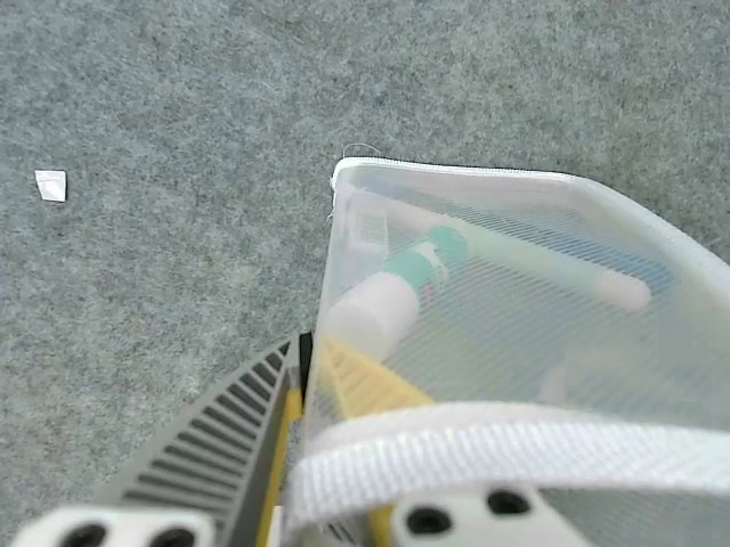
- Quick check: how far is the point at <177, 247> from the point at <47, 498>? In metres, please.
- 0.139 metres
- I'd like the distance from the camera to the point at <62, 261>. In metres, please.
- 0.249 metres
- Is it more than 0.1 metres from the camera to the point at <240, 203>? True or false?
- true
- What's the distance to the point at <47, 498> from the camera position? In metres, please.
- 0.255 metres
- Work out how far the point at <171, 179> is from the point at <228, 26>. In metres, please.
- 0.079 metres
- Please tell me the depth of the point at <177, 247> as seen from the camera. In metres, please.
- 0.255 metres
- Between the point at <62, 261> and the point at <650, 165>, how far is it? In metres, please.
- 0.305 metres
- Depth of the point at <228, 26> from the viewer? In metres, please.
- 0.251 metres
